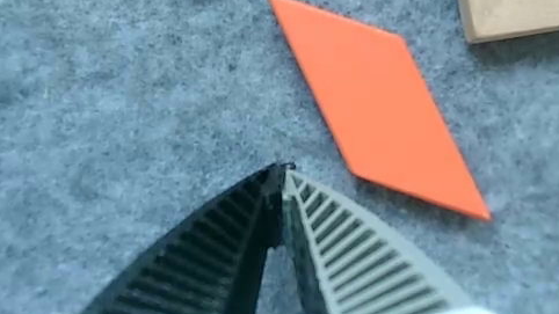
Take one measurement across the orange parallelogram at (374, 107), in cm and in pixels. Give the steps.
Actual span ≈ 2.5 cm
Edge pixels: (330, 130), (425, 83)
Apparent span = √((425 - 330)² + (130 - 83)²) = 106 px
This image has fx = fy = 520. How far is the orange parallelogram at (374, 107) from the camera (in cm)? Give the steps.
Depth = focal length · actual span / apparent span = 520 · 2.5 / 106 = 12.3 cm
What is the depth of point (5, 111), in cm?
13.5
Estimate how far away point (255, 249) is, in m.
0.104
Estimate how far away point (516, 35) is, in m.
0.124
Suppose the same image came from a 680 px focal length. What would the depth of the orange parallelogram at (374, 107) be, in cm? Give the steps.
Depth = focal length · actual span / apparent span = 680 · 2.5 / 106 = 16.0 cm
